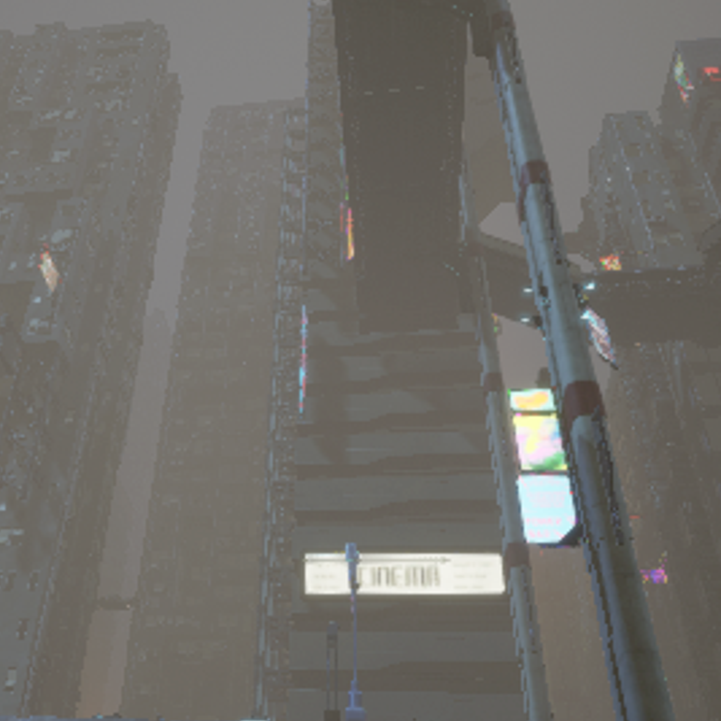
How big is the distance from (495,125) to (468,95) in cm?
482

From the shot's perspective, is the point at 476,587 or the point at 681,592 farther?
the point at 681,592

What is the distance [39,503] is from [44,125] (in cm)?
3919

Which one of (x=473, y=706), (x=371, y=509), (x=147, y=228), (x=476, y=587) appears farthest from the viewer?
(x=147, y=228)

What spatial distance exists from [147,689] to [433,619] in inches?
1376

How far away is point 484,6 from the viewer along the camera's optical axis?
3699 centimetres

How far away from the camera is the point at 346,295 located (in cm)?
5933

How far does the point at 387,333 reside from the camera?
5714 centimetres

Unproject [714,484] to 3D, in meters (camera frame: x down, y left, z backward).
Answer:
(6.69, -18.46, -50.12)

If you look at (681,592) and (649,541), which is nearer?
(681,592)

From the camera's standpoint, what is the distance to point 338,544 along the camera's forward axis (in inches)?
1892

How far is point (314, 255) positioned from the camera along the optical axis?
62809 millimetres

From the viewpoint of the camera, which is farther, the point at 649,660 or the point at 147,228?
the point at 147,228

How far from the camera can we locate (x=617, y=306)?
50747mm

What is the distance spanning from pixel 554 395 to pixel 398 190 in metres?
24.9

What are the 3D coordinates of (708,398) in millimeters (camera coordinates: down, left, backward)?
(2149, -19078, -52574)

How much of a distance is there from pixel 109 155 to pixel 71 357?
23399 mm

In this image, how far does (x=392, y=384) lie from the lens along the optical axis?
56.1 meters

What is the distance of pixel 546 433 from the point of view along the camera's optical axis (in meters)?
24.0

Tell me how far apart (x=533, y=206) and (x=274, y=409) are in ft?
109

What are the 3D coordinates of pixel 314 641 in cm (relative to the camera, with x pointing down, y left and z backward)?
(1450, 263, -4473)

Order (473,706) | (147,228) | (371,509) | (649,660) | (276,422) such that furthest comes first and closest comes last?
1. (147,228)
2. (276,422)
3. (371,509)
4. (473,706)
5. (649,660)

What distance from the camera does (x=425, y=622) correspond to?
46560 mm
